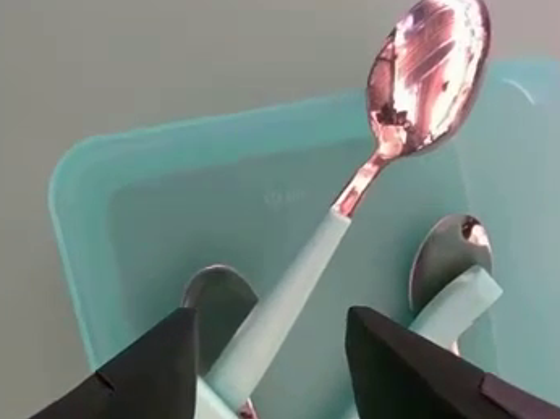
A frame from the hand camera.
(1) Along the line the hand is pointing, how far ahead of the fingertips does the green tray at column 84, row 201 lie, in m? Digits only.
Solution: 0.125
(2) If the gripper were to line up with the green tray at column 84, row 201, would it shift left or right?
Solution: left
